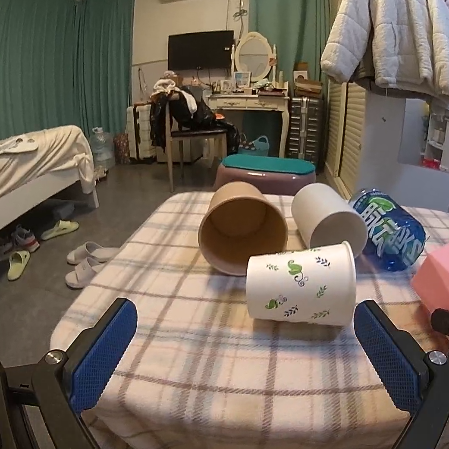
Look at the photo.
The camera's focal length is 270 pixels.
To end up at the blue jar, should the white cup at <306, 285> be nudged left or right? Answer: Right
Using the blue jar as the anchor, say whether the brown paper cup at <241, 225> is right or left of it in the image. Answer: Left
is the white cup at <306, 285> too wide for a gripper opening of 9 cm? Answer: Nope
